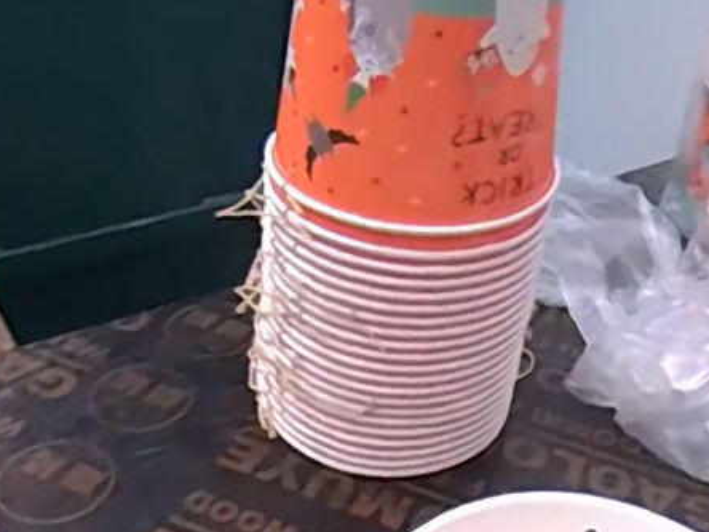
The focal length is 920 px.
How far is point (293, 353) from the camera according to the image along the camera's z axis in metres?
0.536

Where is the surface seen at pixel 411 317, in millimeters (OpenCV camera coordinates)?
(30, 27, 491)

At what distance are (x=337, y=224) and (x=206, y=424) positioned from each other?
6.98 inches

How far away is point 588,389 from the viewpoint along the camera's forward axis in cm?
58.7

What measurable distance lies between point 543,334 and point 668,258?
0.112 meters

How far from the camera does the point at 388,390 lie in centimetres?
52.0

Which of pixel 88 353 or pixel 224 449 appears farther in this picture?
pixel 88 353

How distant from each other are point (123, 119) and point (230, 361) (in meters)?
0.836

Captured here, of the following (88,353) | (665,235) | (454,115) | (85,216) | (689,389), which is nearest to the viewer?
(454,115)

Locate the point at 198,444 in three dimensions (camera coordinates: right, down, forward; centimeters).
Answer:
(-9.3, 10.7, 56.2)

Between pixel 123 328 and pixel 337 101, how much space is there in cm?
28.5

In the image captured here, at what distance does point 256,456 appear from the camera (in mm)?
555

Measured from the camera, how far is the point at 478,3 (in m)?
0.414

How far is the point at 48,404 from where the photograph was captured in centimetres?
58.9

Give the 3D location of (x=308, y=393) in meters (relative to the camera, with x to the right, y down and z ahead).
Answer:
(-0.026, 0.074, 0.542)

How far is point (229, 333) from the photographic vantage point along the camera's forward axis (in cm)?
67.1

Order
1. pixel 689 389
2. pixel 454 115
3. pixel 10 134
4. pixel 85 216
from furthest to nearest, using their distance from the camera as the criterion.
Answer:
pixel 85 216 > pixel 10 134 > pixel 689 389 > pixel 454 115

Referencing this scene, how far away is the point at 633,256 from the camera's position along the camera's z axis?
724 mm

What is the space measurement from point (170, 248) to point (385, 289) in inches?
46.24

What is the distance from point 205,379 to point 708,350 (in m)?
0.321

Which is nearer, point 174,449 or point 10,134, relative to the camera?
point 174,449

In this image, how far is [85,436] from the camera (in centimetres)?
56.5
